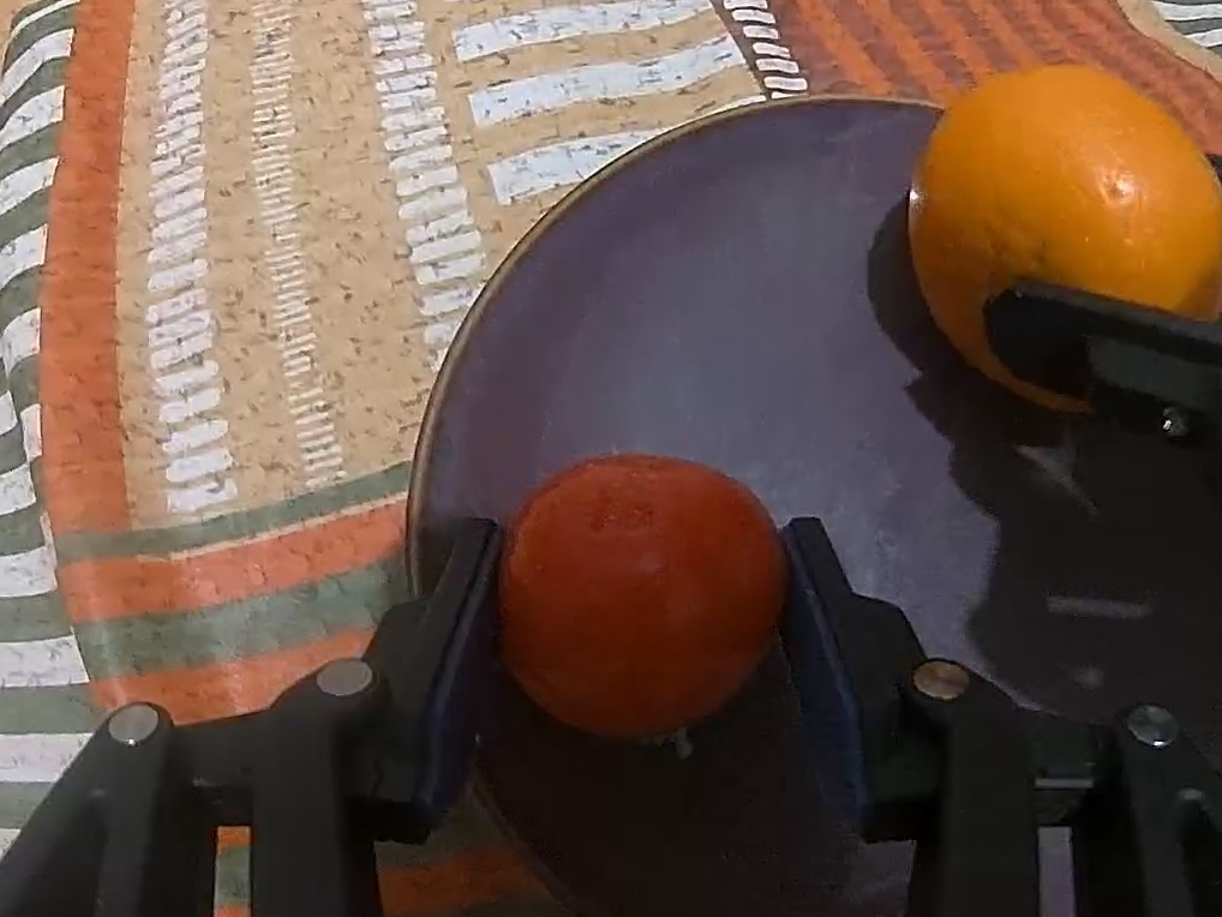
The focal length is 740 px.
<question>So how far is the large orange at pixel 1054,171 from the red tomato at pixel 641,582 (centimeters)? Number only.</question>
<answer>9</answer>
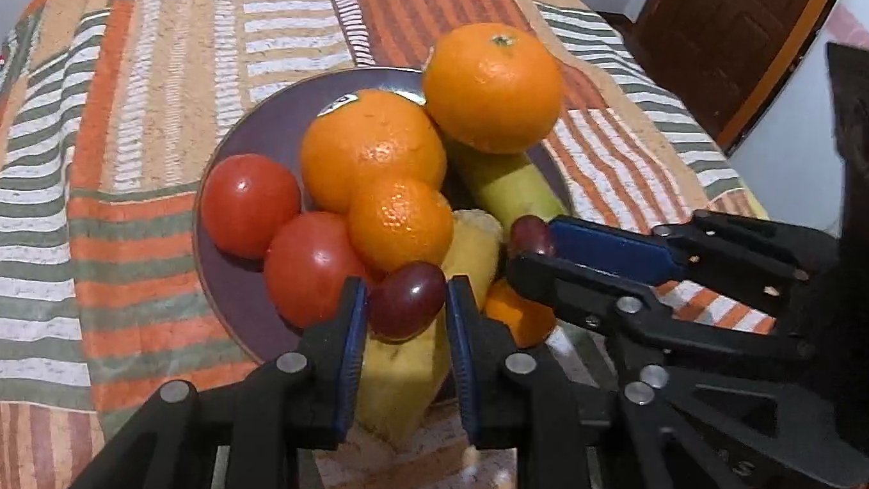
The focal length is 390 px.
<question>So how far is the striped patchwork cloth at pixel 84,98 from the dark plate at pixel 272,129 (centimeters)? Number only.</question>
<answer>14</answer>
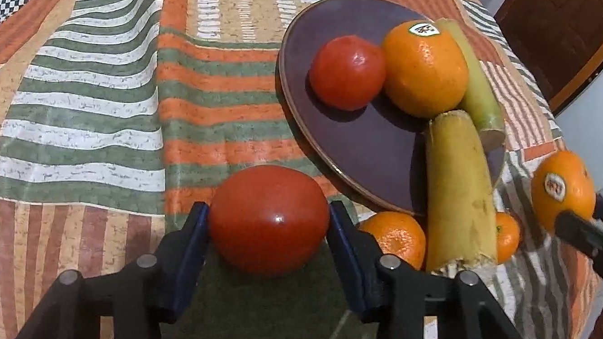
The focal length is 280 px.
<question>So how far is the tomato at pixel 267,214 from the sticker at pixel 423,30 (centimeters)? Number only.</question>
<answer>14</answer>
